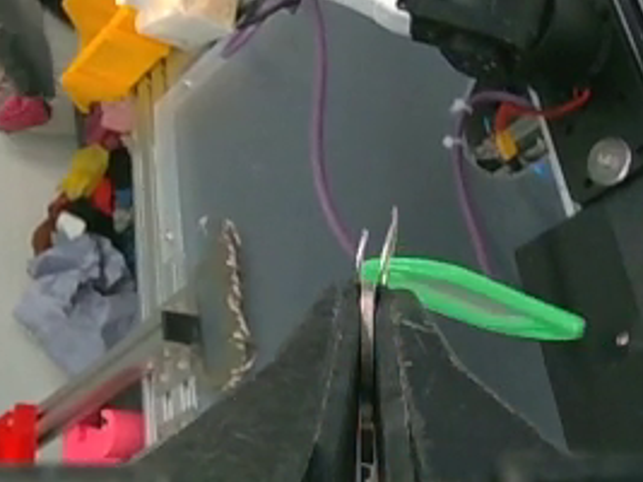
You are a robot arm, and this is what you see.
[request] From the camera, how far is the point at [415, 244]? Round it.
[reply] Approx. 68 cm
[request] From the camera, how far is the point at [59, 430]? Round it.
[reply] Approx. 102 cm
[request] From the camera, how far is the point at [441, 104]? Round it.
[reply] Approx. 69 cm
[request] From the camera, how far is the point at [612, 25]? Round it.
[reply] Approx. 57 cm
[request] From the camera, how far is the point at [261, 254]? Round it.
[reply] Approx. 83 cm
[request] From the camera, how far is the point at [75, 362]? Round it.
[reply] Approx. 256 cm
